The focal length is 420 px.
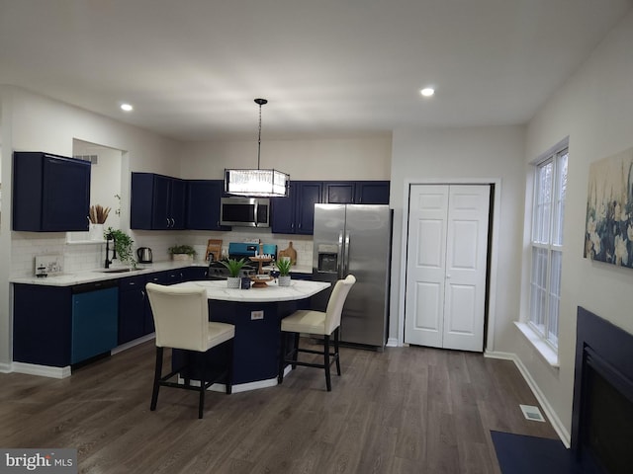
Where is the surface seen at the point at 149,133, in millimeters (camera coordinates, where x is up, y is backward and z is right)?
(1408, -5766, -2270)

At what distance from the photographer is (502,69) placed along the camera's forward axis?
3.13 metres

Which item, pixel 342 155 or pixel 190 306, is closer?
pixel 190 306

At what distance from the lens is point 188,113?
4711 millimetres

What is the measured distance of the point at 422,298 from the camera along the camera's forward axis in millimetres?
5172

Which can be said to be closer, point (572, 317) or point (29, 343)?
point (572, 317)

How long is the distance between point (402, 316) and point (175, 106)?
3.55 meters

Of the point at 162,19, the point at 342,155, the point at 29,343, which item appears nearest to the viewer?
the point at 162,19

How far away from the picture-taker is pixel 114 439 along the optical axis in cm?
280

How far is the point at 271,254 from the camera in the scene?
6.05 metres

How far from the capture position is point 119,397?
3459 millimetres

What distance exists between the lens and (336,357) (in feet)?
13.4

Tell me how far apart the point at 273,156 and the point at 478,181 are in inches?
112

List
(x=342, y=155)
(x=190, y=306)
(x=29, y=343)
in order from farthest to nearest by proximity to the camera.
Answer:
(x=342, y=155) → (x=29, y=343) → (x=190, y=306)

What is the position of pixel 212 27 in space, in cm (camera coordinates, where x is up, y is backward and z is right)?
(130, -262, -65)

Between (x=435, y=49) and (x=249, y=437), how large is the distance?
292 centimetres

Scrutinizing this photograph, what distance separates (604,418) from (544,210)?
2.29 m

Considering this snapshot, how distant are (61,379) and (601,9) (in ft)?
15.8

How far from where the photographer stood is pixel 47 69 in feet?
11.3

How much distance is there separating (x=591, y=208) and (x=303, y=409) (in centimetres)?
249

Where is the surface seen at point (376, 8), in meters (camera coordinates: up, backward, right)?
(1.26, -2.33, 0.33)

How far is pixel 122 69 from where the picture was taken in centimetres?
339

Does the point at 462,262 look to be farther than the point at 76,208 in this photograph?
Yes
